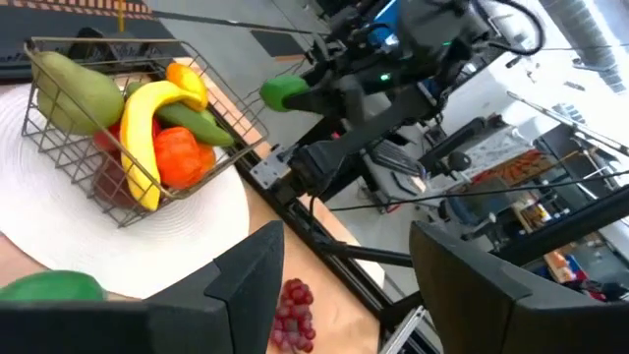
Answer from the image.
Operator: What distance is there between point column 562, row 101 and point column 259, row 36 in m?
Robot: 3.99
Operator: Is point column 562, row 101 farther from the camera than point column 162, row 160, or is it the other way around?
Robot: point column 562, row 101
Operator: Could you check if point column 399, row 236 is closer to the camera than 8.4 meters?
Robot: yes
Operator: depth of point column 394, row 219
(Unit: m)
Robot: 3.72
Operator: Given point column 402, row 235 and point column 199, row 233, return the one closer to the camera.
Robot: point column 199, row 233
